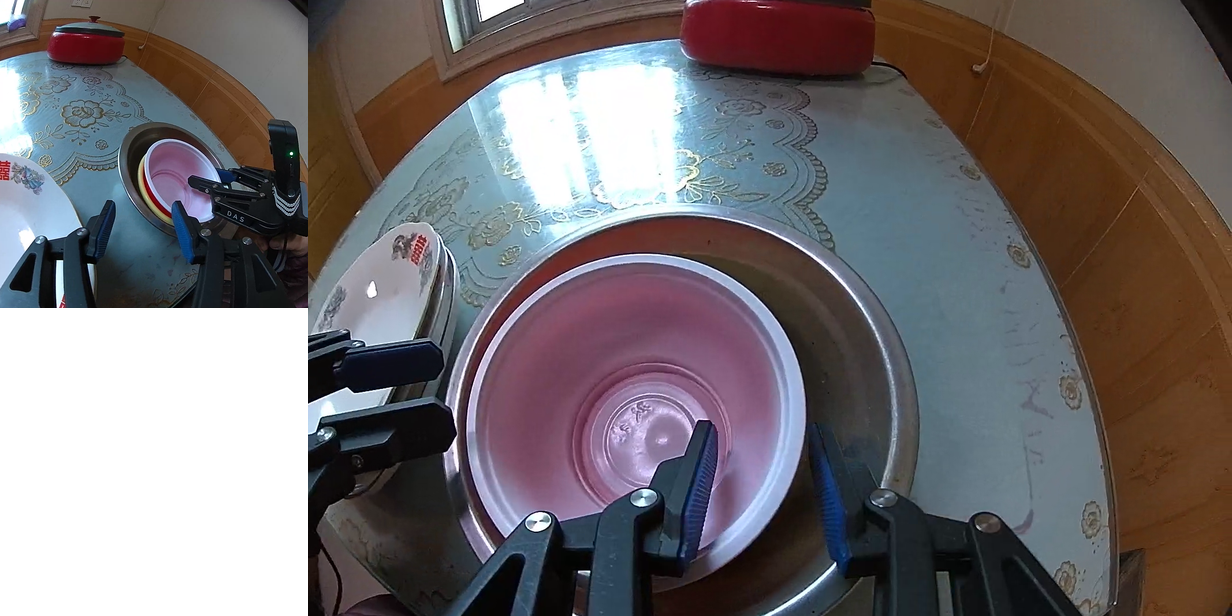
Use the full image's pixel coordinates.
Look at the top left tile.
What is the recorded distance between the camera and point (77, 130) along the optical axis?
222 mm

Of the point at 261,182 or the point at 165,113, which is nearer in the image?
the point at 261,182

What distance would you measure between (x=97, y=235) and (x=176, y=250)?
0.140 m

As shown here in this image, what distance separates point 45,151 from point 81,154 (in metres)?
0.060

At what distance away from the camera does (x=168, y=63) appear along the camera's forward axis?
120.4cm

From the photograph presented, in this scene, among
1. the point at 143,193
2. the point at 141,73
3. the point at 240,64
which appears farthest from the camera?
the point at 240,64

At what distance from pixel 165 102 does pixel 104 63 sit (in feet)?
0.923

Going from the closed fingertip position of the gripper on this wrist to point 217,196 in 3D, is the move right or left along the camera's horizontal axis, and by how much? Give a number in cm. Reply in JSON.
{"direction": "right", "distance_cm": 8.2}

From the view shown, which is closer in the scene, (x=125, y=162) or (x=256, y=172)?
(x=125, y=162)

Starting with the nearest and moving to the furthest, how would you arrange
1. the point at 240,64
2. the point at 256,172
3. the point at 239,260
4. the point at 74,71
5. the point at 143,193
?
the point at 239,260 → the point at 143,193 → the point at 256,172 → the point at 74,71 → the point at 240,64

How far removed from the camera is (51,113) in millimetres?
220

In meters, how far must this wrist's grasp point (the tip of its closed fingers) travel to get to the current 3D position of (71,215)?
0.065

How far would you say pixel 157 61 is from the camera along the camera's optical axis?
4.210ft

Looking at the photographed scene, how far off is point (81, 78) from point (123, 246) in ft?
1.385

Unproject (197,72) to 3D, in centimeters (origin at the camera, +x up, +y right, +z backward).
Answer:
(67.6, 37.2, -103.5)

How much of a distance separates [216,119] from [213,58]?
0.508 metres

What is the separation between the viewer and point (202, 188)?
0.184m

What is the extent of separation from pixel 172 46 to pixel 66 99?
129.8 centimetres

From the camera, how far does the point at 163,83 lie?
1.322 metres

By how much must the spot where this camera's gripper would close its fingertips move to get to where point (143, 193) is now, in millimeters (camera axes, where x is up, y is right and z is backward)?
(5, -1, -13)

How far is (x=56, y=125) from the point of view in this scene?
208 mm

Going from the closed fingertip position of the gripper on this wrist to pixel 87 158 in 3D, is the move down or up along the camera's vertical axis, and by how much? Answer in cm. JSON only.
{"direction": "up", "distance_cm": 3.9}

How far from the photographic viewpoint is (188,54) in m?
1.031

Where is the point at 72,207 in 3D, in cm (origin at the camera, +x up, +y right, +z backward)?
(-4.3, -6.7, -10.2)

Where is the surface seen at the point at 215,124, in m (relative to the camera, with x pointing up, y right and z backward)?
(0.236, 0.483, -1.058)

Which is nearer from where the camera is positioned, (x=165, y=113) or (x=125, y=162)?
(x=125, y=162)

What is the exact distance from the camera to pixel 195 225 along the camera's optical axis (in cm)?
8.1
